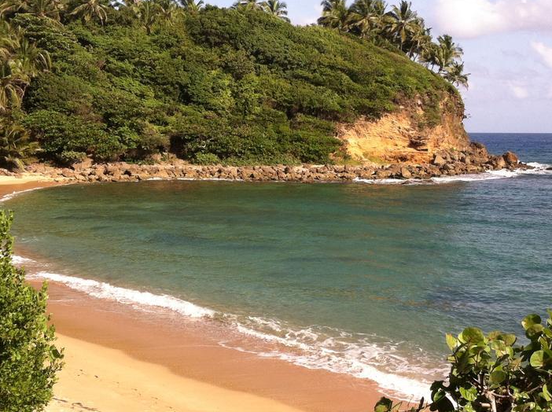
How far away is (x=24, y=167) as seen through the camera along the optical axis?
50319 mm

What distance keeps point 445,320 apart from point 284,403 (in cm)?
709

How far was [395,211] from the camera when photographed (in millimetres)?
38424

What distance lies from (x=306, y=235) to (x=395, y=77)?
112 feet

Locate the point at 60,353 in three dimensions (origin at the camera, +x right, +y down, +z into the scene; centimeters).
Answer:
(-255, 176, 795)

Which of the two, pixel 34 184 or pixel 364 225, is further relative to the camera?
pixel 34 184

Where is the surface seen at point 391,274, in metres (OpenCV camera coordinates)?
(4.21, 2.51, 23.34)

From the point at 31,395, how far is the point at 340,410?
21.4ft

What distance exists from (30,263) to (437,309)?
577 inches

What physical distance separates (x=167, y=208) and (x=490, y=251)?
18.6 metres

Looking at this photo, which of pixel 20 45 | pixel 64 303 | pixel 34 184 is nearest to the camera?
pixel 64 303

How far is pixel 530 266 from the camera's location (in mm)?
24619

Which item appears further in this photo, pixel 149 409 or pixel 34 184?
pixel 34 184

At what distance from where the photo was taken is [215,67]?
61.5m

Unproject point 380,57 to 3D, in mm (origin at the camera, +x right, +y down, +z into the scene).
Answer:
(10408, -14822, 64363)

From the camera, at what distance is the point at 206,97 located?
58837 mm

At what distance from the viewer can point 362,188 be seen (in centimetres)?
4895

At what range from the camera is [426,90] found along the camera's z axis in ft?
200

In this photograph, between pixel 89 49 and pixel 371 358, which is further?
pixel 89 49

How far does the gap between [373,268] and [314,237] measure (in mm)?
6417

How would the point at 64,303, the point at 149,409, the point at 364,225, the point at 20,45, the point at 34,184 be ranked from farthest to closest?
the point at 20,45, the point at 34,184, the point at 364,225, the point at 64,303, the point at 149,409

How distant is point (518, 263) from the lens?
2544 cm

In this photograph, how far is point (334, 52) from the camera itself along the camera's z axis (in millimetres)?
63723
